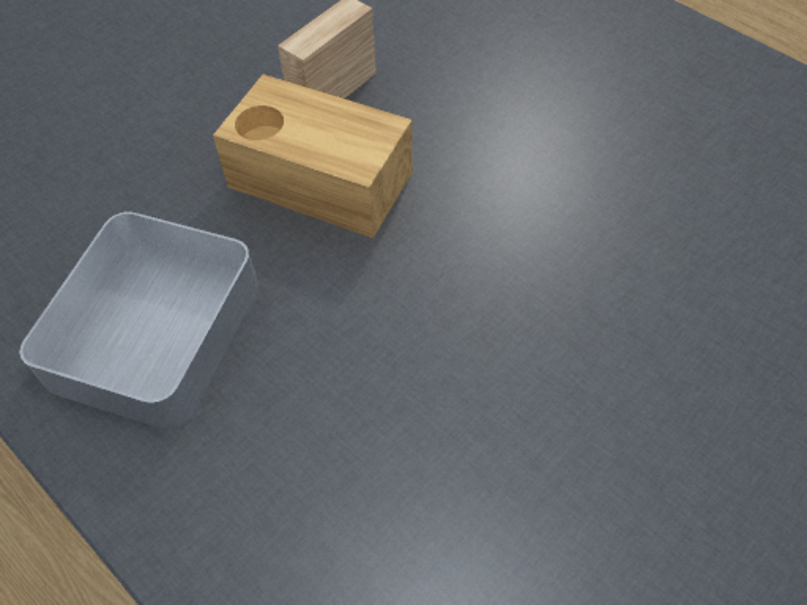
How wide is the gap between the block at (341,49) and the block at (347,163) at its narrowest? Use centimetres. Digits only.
1.3
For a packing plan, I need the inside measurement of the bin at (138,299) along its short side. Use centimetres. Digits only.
8.7
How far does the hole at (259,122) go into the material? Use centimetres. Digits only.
1.7
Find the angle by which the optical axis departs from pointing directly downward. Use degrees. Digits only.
34
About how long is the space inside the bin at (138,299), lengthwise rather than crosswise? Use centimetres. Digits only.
10.4
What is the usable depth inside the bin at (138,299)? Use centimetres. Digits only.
3.0
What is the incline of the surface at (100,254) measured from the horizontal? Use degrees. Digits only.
90
